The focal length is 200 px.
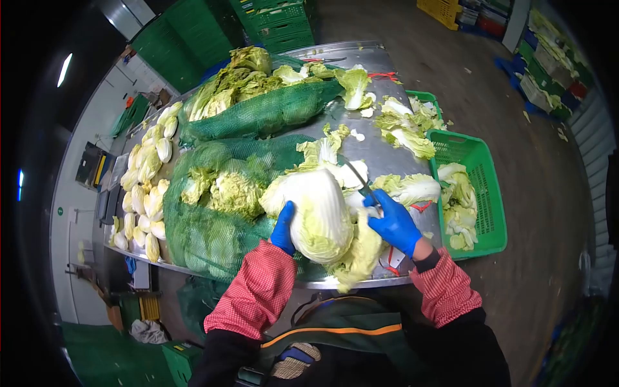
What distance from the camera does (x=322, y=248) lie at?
351 mm

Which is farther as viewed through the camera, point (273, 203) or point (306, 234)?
point (273, 203)

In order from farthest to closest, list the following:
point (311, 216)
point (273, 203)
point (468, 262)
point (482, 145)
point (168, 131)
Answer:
point (468, 262), point (168, 131), point (482, 145), point (273, 203), point (311, 216)

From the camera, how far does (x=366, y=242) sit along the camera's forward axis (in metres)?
0.389

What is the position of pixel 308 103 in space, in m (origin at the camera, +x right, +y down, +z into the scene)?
(-0.047, -0.333, 0.613)

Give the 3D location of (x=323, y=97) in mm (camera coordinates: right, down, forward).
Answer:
(5, -382, 659)

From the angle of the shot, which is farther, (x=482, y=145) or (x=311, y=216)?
(x=482, y=145)

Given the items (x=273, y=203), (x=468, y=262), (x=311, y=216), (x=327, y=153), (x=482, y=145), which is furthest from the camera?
(x=468, y=262)

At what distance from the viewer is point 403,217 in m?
0.340

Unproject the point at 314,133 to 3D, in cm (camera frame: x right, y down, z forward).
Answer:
(-2.7, -24.3, 67.6)

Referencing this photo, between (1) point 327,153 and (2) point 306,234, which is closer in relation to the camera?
(2) point 306,234

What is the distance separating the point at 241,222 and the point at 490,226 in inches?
42.14

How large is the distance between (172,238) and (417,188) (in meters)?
0.808

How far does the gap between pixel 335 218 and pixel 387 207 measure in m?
0.098

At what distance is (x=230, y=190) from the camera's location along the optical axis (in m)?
0.548

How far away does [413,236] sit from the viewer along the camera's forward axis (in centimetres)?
32.0

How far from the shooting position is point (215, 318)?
0.931 feet

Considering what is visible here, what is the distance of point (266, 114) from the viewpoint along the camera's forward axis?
0.610m

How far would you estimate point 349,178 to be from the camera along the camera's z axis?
582mm

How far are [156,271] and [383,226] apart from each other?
2708 mm

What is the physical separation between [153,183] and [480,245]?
1.807m

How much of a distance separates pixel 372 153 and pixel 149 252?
1.065m

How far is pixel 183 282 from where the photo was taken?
1554mm
